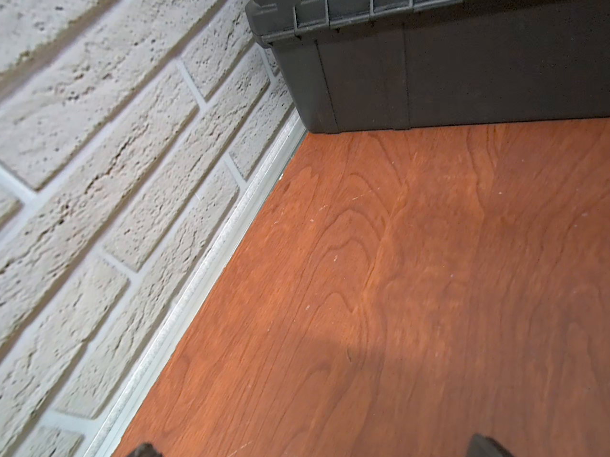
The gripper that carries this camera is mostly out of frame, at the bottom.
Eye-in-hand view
How close are the fingertips to the black toolbox at (512, 46), distance-wise (centimeters)? Digits only.
26.2

